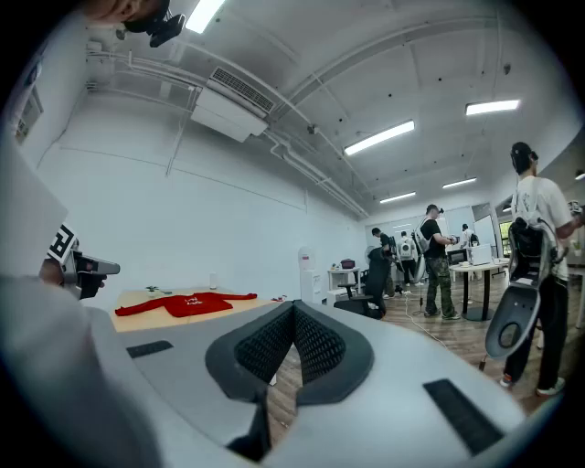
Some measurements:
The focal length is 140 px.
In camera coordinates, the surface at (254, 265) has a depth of 1.96 metres.
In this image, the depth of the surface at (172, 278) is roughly 1.17 metres.
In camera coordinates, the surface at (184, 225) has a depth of 1.36 metres.
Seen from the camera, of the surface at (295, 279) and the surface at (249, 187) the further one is the surface at (295, 279).
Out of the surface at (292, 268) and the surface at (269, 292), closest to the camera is the surface at (269, 292).
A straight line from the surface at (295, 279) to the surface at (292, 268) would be 0.23 metres long.
